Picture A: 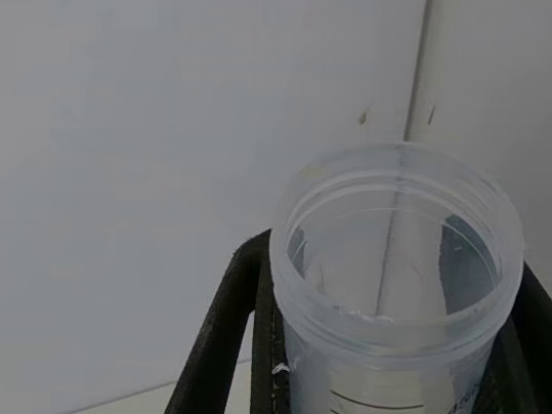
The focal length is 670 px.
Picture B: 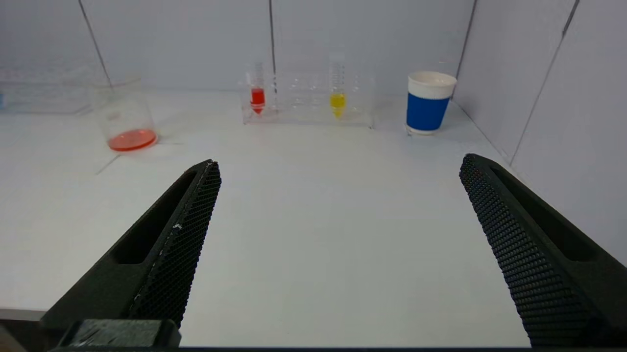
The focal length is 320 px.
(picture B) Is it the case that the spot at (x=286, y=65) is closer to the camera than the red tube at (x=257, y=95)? No.
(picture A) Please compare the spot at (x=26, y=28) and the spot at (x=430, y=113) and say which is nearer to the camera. The spot at (x=26, y=28).
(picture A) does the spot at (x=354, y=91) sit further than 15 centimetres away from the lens Yes.
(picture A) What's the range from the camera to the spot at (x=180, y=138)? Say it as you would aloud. Twenty-one centimetres.
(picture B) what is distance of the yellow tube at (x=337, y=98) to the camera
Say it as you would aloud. Fifty-six centimetres.
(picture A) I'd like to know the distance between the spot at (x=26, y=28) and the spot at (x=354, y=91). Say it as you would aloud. Ten centimetres.
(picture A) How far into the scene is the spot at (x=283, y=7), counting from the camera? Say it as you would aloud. Twenty centimetres.
